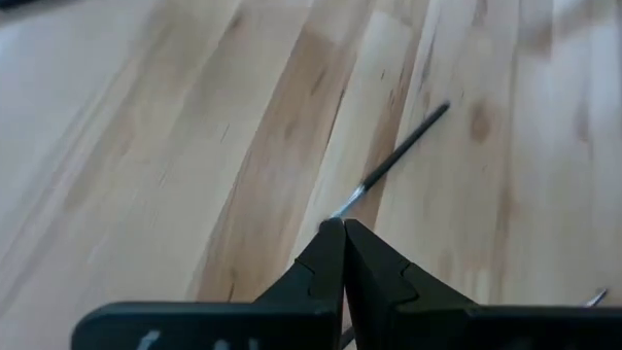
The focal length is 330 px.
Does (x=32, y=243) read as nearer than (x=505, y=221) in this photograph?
Yes

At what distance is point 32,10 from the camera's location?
7.19 inches

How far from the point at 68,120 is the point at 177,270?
0.311 ft

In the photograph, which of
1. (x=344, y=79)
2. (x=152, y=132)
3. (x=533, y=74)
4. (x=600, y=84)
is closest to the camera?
(x=152, y=132)

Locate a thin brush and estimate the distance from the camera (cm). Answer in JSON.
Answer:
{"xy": [395, 156], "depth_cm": 21.9}

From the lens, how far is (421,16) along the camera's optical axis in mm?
272

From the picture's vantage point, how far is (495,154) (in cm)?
25.0

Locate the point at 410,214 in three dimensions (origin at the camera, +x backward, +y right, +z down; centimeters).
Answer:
(-21.3, 6.4, 2.6)

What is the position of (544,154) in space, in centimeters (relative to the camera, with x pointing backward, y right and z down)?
(-26.6, 19.0, -1.6)

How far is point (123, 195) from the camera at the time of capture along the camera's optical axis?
0.17 m

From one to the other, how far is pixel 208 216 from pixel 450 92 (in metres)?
0.20

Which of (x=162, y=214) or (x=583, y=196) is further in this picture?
(x=583, y=196)

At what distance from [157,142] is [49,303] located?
8.8cm

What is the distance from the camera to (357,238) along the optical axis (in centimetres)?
8.9

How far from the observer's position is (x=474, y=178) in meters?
0.24

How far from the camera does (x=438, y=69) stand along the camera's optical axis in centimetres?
26.0

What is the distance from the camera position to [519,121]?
26.9 centimetres

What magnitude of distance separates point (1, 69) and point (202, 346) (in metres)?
0.21
